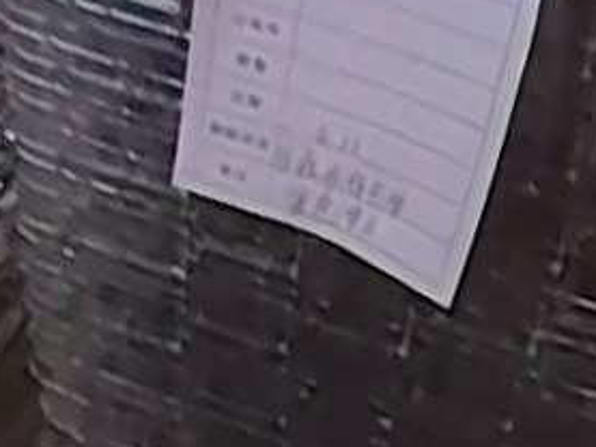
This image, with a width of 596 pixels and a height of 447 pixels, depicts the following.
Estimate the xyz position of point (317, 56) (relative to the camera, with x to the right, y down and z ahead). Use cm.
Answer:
(0.6, -5.1, 47.3)

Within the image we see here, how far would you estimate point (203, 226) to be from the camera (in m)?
0.583

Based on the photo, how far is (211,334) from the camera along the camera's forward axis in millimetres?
622

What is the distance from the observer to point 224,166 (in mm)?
499

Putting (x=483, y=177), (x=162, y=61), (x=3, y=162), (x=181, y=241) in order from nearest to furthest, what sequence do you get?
(x=483, y=177), (x=162, y=61), (x=181, y=241), (x=3, y=162)

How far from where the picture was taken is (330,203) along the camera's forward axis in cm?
49.0

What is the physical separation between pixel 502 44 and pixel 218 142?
4.14 inches

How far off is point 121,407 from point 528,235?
23.1 centimetres

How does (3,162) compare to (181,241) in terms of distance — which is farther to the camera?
(3,162)

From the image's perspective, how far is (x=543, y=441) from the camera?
0.574m

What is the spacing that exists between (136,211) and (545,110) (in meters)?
0.185

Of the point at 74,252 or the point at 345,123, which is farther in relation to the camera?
the point at 74,252

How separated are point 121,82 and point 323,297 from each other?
0.358ft

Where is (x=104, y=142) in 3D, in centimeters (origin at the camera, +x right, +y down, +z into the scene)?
(-7.2, -3.0, 57.8)

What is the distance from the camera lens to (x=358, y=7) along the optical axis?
1.507 feet

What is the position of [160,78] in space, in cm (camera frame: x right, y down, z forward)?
(-4.7, -5.0, 53.6)

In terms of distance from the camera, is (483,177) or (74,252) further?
(74,252)

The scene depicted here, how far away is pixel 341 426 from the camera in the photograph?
62.0cm

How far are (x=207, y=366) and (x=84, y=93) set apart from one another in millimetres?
133

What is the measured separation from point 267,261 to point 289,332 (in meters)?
0.035

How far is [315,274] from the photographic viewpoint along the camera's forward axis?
1.867 feet

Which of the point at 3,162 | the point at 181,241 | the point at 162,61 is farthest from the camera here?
the point at 3,162

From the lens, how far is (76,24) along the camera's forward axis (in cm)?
53.8
